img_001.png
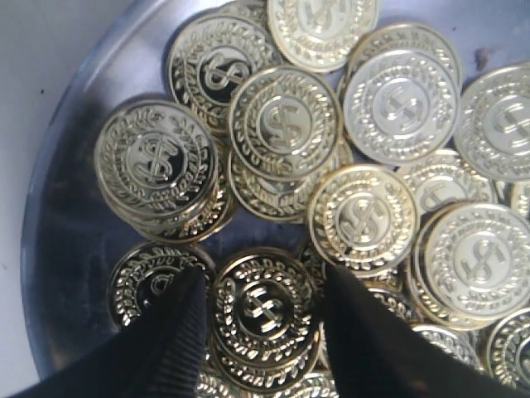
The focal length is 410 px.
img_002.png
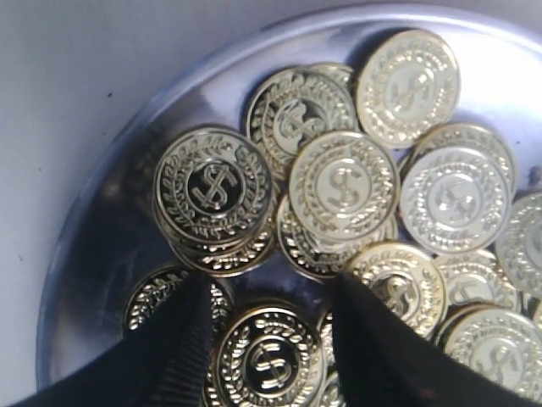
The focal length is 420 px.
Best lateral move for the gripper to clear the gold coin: left.
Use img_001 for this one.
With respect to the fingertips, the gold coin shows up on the right side of the frame.
